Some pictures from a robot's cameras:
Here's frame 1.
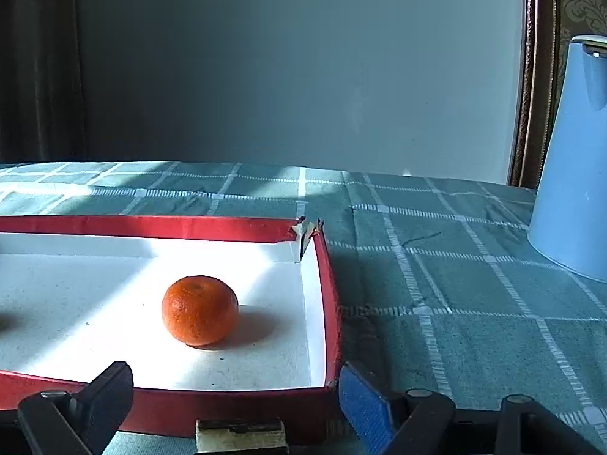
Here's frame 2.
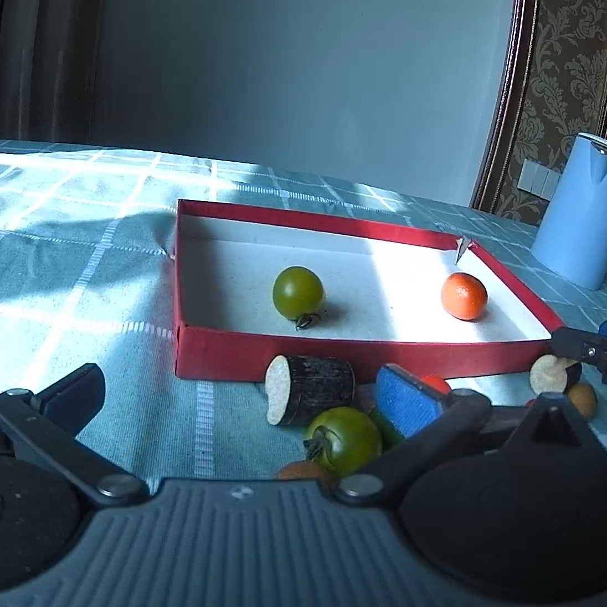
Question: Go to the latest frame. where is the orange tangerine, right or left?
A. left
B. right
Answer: B

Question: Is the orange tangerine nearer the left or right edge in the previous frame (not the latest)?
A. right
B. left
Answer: B

